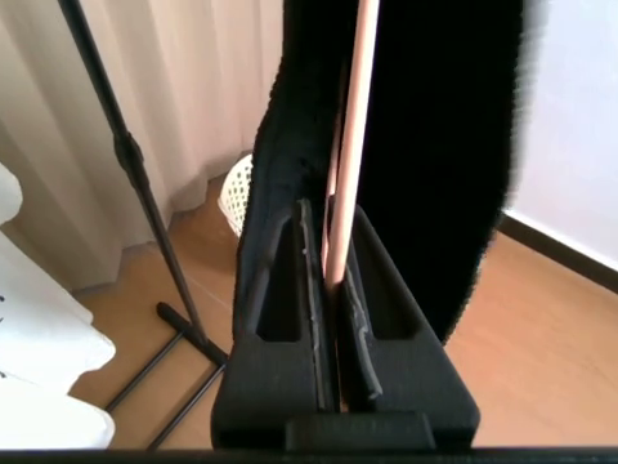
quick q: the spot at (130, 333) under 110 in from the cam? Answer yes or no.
yes

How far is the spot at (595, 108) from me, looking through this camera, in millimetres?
1092 mm

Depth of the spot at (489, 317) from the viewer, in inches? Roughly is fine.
55 in

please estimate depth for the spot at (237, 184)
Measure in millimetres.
1305 mm

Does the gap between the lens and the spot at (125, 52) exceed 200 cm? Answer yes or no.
no

